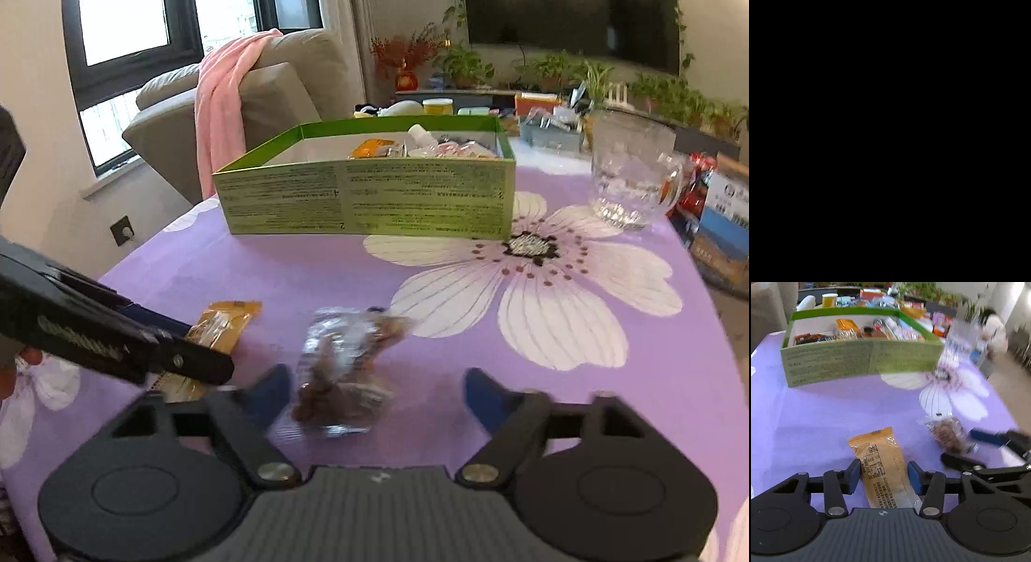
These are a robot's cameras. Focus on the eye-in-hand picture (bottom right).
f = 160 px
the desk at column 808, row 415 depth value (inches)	7
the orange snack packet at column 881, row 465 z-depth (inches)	6
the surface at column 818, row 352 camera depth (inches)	7
